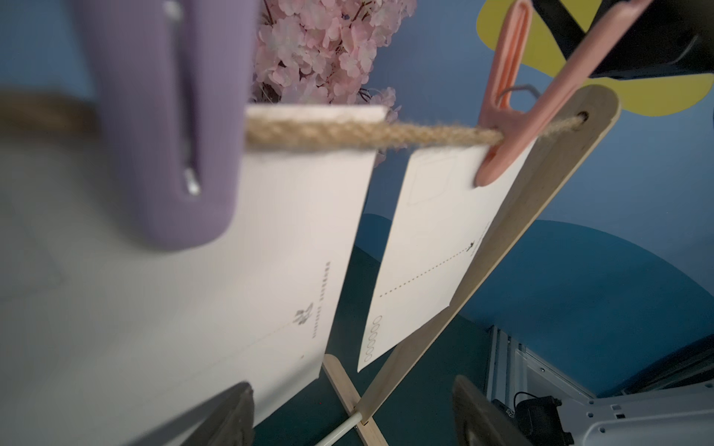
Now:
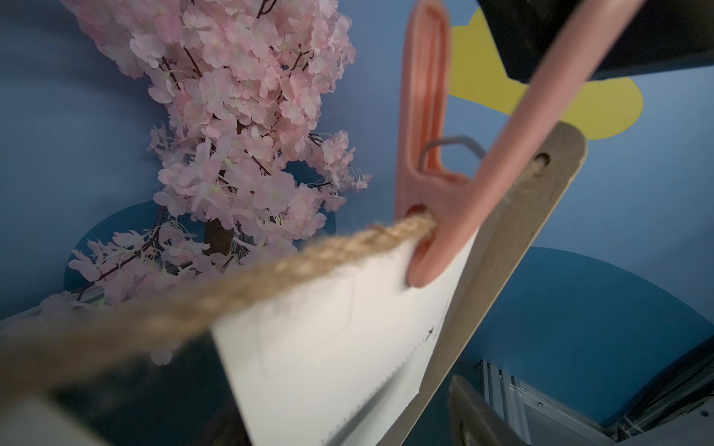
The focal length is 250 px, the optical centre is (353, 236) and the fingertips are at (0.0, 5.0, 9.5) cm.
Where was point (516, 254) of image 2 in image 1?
[546, 194]
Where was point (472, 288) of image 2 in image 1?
[507, 219]
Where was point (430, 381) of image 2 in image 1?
[458, 297]
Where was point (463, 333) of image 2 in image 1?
[490, 260]
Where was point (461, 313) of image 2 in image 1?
[494, 240]
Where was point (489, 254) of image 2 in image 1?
[525, 193]
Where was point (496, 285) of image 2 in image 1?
[525, 221]
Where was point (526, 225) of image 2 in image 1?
[560, 170]
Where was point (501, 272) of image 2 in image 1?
[532, 209]
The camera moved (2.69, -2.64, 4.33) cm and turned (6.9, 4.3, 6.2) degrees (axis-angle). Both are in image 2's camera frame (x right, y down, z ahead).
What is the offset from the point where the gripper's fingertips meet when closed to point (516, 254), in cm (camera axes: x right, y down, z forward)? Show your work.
Same point in image 1: (546, 194)
Lens distortion: small, but non-square pixels can throw off triangulation
Depth by eye ≈ 12.7 cm
Right of the camera = (x - centre x) * depth / focal length = (516 - 353) * 12.7 / 250 = 8.3 cm
Down from the camera = (y - centre y) * depth / focal length = (254 - 236) * 12.7 / 250 = 0.9 cm
Offset = (right, down, depth) - fingertips = (8.3, 0.9, 12.7) - (0.0, 5.0, 9.5) = (8.3, -4.1, 3.2) cm
Between the fingers? no
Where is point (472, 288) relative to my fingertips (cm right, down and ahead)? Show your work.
Same point in image 1: (507, 219)
Lens distortion: small, but non-square pixels can throw off triangulation
Depth by eye ≈ 14.8 cm
Right of the camera ≈ 7.1 cm
Down from the camera ≈ 2.8 cm
Offset = (right, down, depth) - fingertips = (7.1, 2.8, 14.8) - (0.0, 5.0, 9.5) = (7.1, -2.2, 5.3) cm
Between the fingers? no
